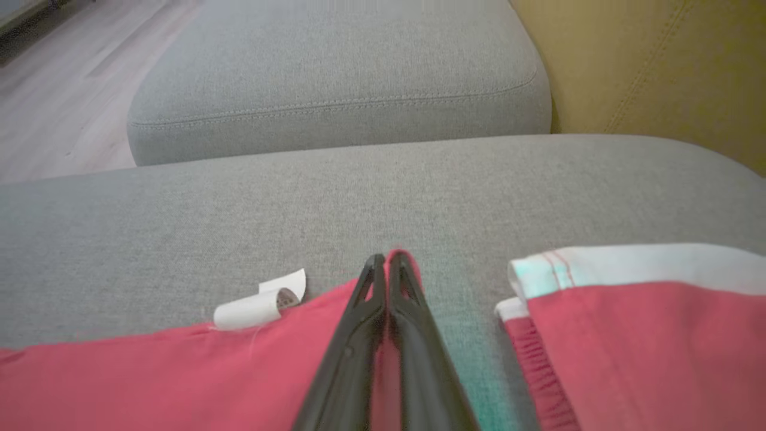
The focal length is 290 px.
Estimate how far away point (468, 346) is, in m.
0.128
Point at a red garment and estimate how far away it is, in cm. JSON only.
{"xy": [195, 378], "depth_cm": 12.1}
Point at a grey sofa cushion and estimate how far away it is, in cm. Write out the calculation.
Pixel: (283, 75)
Edges: (142, 85), (537, 54)
Size in the image = sqrt((537 - 142)**2 + (85 - 54)**2) = 396 px
Actual size ~ 48.8 cm
Depth = focal length * actual size / size in the image = 290 * 48.8 / 396 = 35.7 cm
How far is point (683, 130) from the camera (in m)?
0.278
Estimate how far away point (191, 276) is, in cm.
15.9
